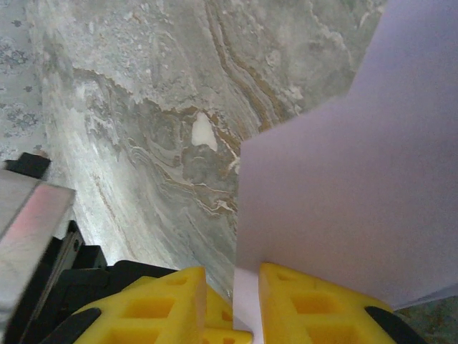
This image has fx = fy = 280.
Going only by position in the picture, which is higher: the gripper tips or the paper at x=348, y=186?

the paper at x=348, y=186

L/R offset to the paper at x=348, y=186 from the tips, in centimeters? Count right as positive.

+3.0

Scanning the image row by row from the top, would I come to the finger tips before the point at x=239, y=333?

yes

